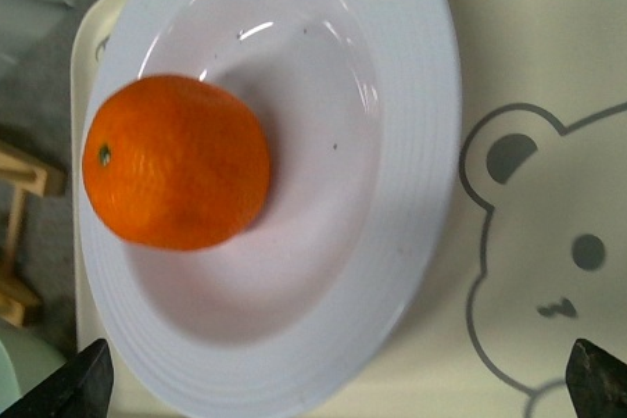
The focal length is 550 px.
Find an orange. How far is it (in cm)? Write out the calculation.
Position in the image: (178, 163)
Edges: (83, 163), (271, 163)
Size in pixels = 271 - 83 = 188 px
Physical size ≈ 7.2 cm
Distance from the camera = focal length * physical size / size in pixels = 550 * 7.2 / 188 = 21.1 cm
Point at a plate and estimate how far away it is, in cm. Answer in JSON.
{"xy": [393, 99], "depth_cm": 17.7}
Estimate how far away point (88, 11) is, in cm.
38.0
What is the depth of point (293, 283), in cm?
22.6
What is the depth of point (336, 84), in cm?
22.3
